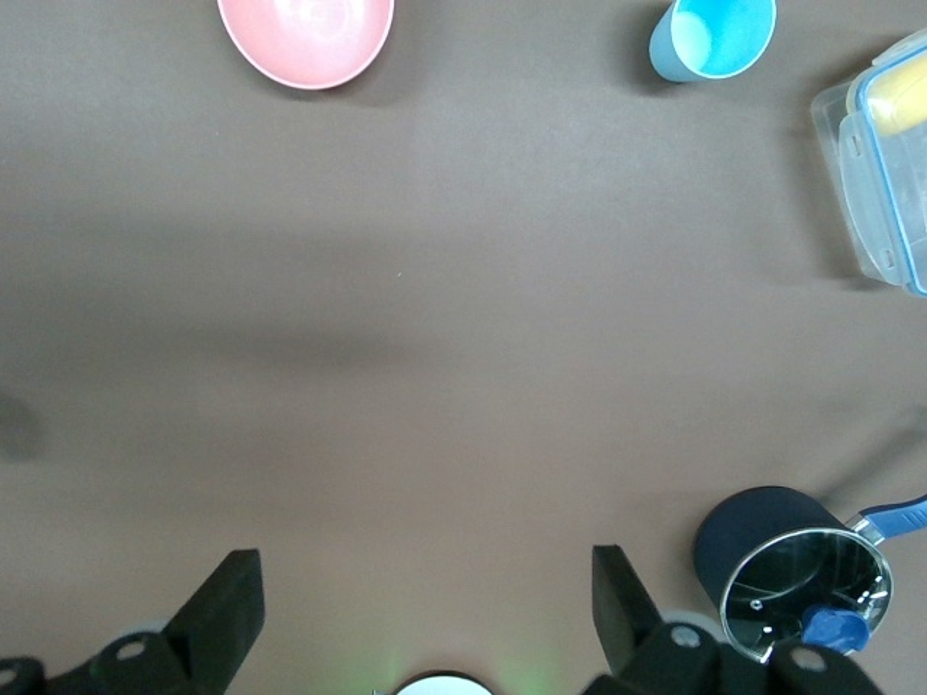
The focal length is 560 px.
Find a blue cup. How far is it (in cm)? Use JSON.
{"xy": [706, 39], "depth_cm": 48.1}
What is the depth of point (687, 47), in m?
0.480
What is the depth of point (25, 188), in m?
0.510
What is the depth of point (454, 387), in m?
0.575
